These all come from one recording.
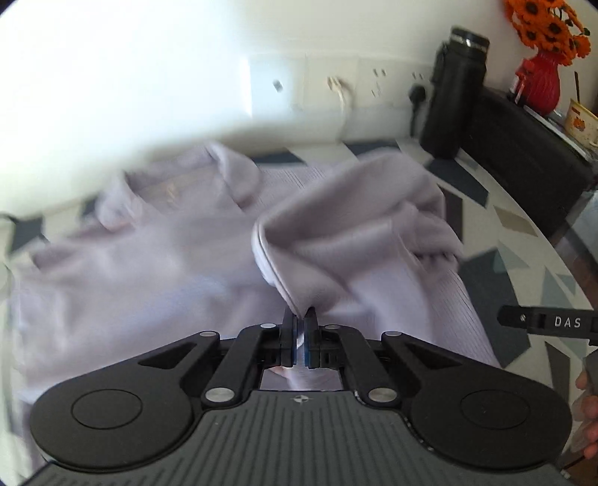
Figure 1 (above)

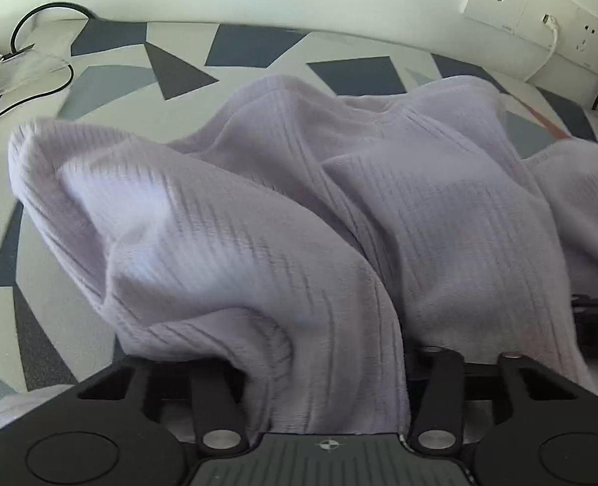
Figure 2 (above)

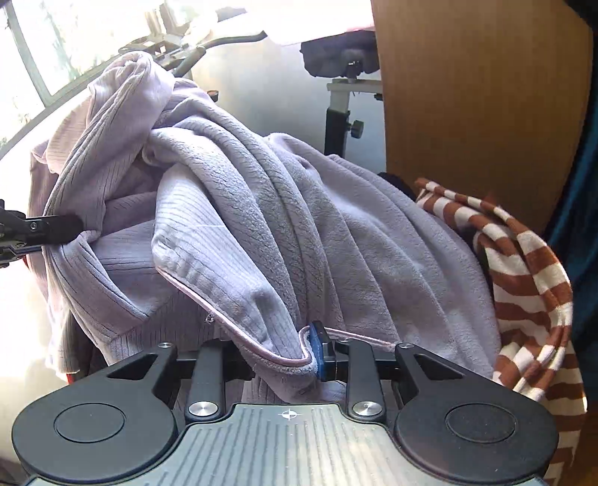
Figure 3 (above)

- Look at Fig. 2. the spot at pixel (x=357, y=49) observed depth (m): 0.385
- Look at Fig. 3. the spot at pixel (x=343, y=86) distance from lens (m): 0.617
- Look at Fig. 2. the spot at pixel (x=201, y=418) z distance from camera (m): 0.069
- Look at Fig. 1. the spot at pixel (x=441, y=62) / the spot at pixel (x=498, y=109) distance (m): 0.153
